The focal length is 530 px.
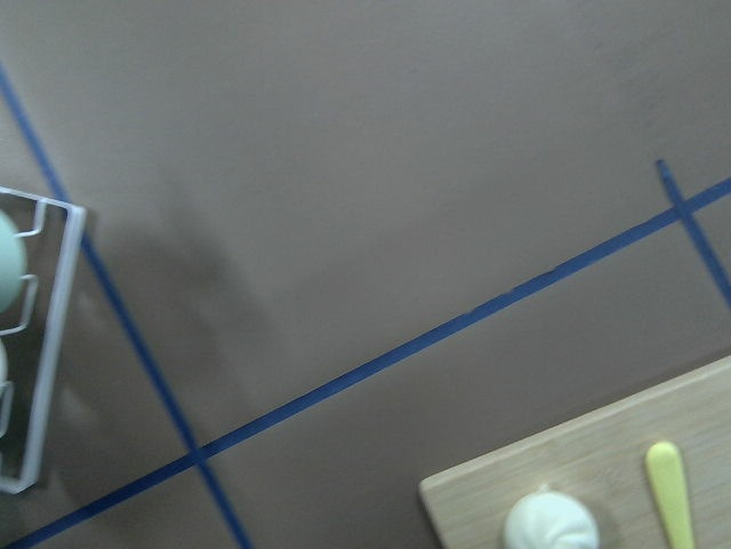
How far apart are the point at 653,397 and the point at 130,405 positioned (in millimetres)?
386

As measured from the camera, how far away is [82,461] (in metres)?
0.421

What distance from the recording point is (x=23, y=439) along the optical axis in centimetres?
42.3

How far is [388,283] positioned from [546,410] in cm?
14.7

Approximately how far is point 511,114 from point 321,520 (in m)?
0.334

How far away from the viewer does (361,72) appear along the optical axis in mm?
398

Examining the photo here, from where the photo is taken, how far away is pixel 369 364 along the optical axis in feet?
1.309

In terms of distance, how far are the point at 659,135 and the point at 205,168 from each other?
335 mm

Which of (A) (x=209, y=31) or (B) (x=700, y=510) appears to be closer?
(B) (x=700, y=510)

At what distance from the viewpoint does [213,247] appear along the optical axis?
0.409 metres

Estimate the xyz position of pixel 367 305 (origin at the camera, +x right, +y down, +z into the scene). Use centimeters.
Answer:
(0.1, 2.1, 39.9)

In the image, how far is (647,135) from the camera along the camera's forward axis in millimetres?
380

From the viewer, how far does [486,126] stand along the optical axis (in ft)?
1.278

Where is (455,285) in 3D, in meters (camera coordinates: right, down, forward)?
(0.066, 0.006, 0.392)

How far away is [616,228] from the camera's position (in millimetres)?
382

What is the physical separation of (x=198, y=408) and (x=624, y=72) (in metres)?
0.403

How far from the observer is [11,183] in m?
0.424

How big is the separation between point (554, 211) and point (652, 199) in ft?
0.226

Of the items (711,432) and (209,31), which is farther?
(209,31)

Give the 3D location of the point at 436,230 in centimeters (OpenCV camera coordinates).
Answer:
(5.2, -3.5, 39.3)

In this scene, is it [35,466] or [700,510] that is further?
[35,466]
